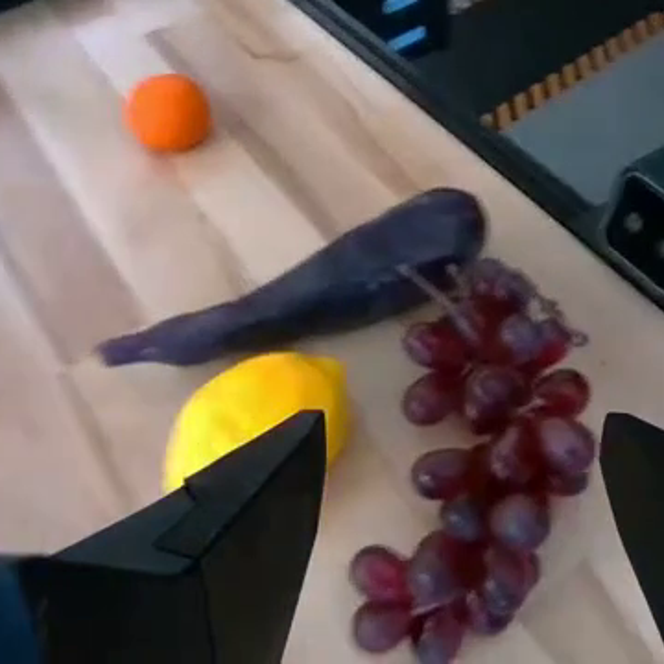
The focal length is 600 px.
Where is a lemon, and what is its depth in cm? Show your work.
Location: (279, 384)
Endpoints: (174, 430), (347, 402)
Apparent size = √((347 − 174)² + (430 − 402)²) = 175 px
Real size ≈ 5.8 cm
Depth = focal length × real size / apparent size = 600 × 5.8 / 175 = 19.9 cm
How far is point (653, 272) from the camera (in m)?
0.251
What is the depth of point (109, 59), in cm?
37.2
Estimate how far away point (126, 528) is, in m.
0.064
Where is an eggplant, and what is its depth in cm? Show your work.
Location: (353, 284)
Endpoints: (174, 364), (484, 219)
Apparent size = √((484 − 174)² + (364 − 219)²) = 342 px
Real size ≈ 13.9 cm
Depth = focal length × real size / apparent size = 600 × 13.9 / 342 = 24.4 cm
